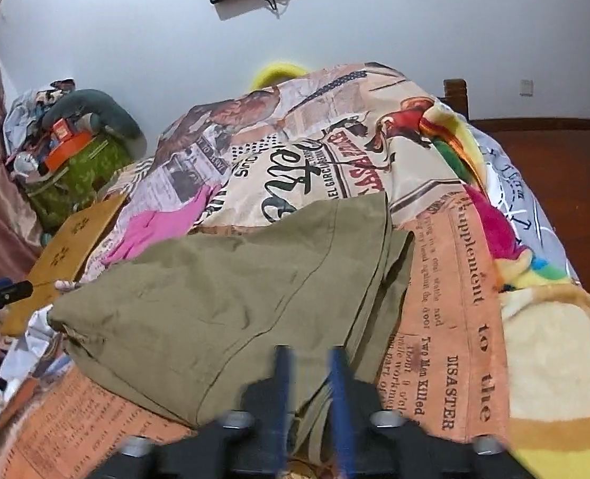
[request] Report the depth value at the surface at column 218, row 10. Report lengths in millimeters. Number only.
[reply] 1255
[request] The surface at column 395, row 393 — depth? Report lengths in millimeters. Number only.
[reply] 216
[request] Less than 600 mm from the camera: is that where the surface at column 533, row 63 is? Write 1 for yes and 0 for no.
[reply] 0
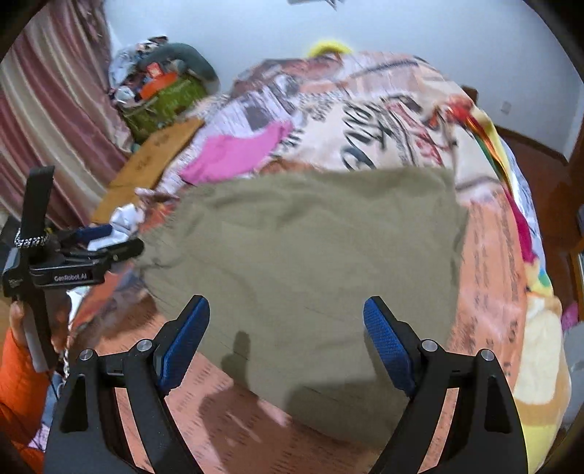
[request] Report the depth value at the surface at column 276, row 420. Report lengths in millimeters. Number only.
[reply] 114
[request] The surface at column 258, row 77 — depth? Report lengths in millimeters. Number only.
[reply] 602
[request] Less than 600 mm from the camera: is that where the surface at column 168, row 103 is? Write 1 for yes and 0 for no.
[reply] 0
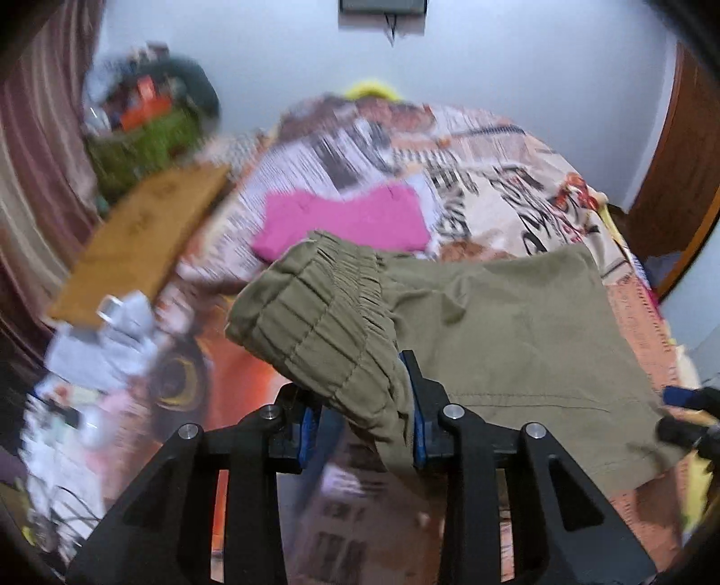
[request] Report the depth value at the surface at column 321, row 388. Report lengths in millimeters. Number only.
[reply] 82
[request] The surface at column 510, row 230 — depth? Report lengths in millimeters. Number only.
[reply] 322
[request] Less than 2000 mm from the camera: is that where the surface at column 292, row 103 is? Write 1 for yes and 0 for no.
[reply] 1
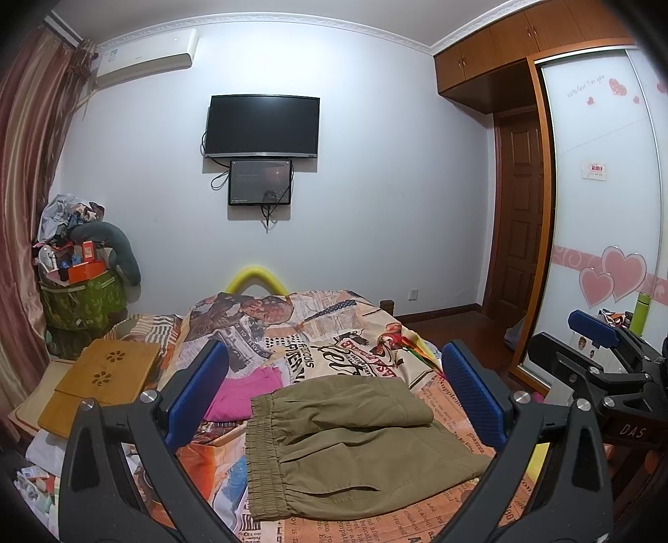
[request] Report the depth value at the surface at column 498, row 341. Report lengths in millimeters. Number only.
[reply] 1774
[request] The surface at column 503, row 199 — depth? Report lengths in millimeters. Number only.
[reply] 1976
[request] Less than 4300 mm from the camera: is that where the surface at column 395, row 201 is? Write 1 for yes and 0 for no.
[reply] 1
